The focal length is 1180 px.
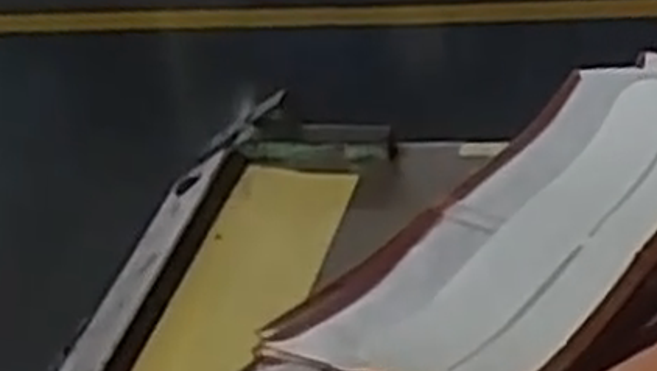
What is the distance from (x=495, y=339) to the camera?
427 mm

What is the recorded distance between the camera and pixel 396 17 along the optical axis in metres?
2.543

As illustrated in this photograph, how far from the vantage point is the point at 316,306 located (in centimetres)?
47.4

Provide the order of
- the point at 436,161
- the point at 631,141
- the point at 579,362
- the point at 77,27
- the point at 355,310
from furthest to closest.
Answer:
the point at 77,27 > the point at 436,161 > the point at 631,141 > the point at 355,310 > the point at 579,362

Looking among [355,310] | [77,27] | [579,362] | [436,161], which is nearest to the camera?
[579,362]

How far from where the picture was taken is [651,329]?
1.455ft

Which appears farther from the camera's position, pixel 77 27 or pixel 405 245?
pixel 77 27

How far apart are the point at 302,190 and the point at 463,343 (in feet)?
0.556

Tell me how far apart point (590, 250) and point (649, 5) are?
196.9 centimetres

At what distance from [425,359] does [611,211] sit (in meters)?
0.111

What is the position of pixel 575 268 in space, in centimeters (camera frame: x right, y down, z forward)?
(9.6, 3.3, 45.4)

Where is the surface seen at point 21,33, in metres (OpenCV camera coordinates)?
(-0.678, -0.339, 2.713)

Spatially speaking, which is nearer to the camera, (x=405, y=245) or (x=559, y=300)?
(x=559, y=300)

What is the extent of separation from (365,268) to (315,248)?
4.9 cm

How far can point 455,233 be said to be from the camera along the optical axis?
488 millimetres

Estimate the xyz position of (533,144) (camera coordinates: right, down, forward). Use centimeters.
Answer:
(9.5, -1.9, 54.1)

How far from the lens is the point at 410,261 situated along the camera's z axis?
0.481m

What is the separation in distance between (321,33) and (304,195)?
208.1 cm

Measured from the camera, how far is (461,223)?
1.615 ft

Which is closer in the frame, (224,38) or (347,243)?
(347,243)

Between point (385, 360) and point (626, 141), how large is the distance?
166 millimetres

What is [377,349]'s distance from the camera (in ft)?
1.410

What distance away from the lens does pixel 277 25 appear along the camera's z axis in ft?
8.502
